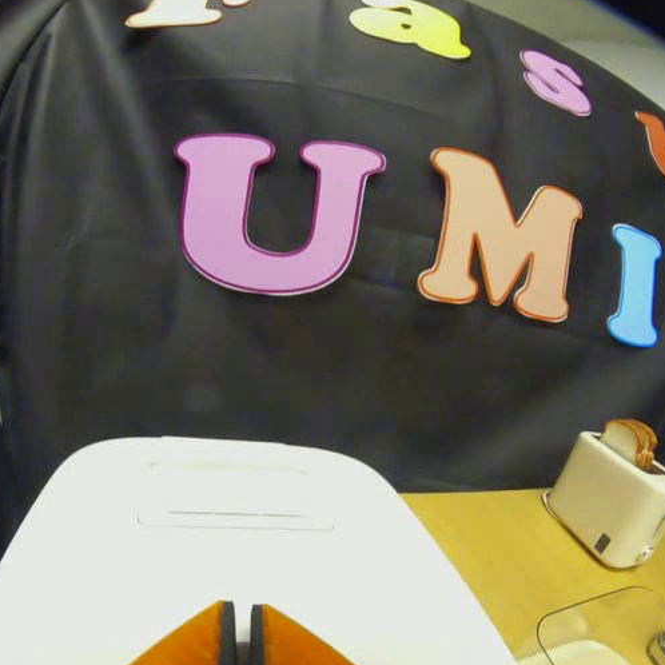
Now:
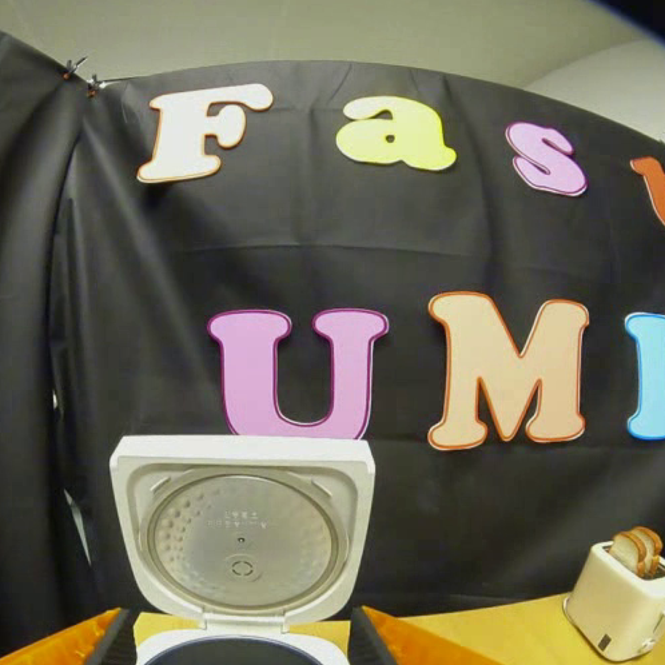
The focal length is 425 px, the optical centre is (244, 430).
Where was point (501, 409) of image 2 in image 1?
[493, 271]
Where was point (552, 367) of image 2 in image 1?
[544, 246]
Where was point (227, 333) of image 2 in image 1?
[198, 154]
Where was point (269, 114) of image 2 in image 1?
out of view
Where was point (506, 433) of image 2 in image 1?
[496, 297]
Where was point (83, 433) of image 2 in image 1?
[9, 254]
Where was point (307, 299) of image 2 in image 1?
[297, 134]
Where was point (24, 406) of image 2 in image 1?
out of view
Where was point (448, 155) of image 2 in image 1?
[462, 50]
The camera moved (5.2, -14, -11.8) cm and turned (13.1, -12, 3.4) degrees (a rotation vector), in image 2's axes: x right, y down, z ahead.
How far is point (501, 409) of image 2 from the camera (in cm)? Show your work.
Same point in image 1: (493, 271)
Lens distortion: too large to triangulate
Depth by eye ≈ 63.0 cm
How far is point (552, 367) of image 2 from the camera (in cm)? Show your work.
Same point in image 1: (544, 246)
Lens distortion: too large to triangulate
Depth by eye ≈ 59.4 cm
